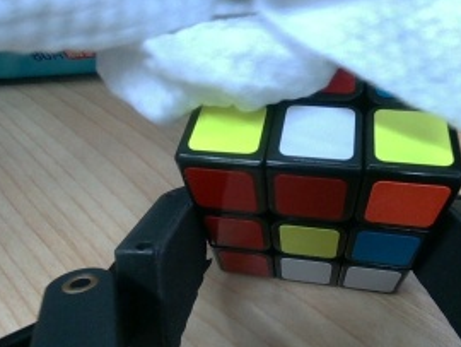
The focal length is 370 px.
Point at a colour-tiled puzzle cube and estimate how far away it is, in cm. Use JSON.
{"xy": [325, 175], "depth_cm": 6.5}
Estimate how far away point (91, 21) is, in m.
0.07
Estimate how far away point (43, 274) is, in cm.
12.2
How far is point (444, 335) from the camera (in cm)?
10.5
